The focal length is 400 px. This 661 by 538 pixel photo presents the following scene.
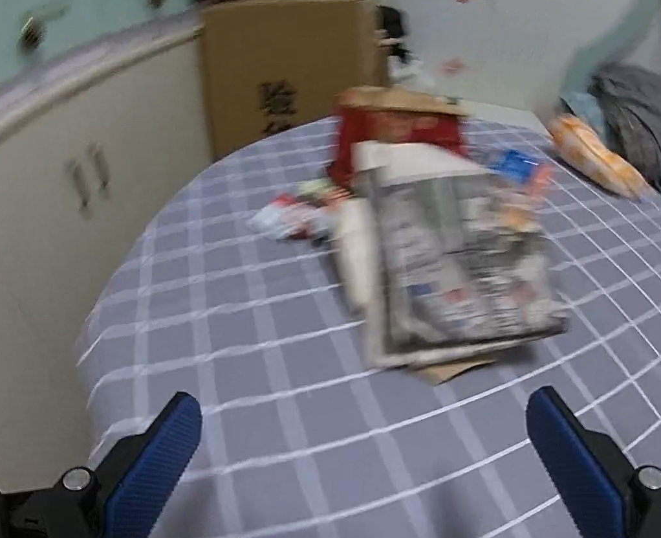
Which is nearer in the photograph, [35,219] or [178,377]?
[178,377]

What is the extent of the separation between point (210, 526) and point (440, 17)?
1.721m

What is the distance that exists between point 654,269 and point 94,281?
0.930 meters

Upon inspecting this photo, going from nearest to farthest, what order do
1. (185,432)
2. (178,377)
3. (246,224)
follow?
(185,432) → (178,377) → (246,224)

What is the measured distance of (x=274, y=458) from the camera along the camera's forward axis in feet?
0.549

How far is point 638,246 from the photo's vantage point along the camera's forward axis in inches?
11.01

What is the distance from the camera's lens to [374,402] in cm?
18.9

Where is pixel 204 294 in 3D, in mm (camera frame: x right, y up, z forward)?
(-82, -16, 249)

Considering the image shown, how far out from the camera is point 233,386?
0.649 ft

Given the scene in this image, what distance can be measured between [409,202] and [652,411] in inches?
7.80

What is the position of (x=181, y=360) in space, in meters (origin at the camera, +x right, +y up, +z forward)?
(-0.085, -0.051, 0.210)

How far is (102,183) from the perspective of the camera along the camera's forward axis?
2.406ft

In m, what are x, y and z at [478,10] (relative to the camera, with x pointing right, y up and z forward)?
(0.574, 1.056, 1.279)

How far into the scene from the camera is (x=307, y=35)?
88.3 centimetres

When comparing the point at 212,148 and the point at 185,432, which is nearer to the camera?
the point at 185,432

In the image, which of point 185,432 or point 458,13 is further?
point 458,13

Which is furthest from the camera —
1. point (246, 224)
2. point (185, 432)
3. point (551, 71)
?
point (551, 71)

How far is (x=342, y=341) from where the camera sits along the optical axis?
219 millimetres

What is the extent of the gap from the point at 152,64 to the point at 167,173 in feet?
0.961

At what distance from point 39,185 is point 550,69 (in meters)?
1.792

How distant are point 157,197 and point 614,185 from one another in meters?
0.966

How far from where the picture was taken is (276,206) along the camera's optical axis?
1.036 ft

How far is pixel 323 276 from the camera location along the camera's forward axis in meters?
0.259
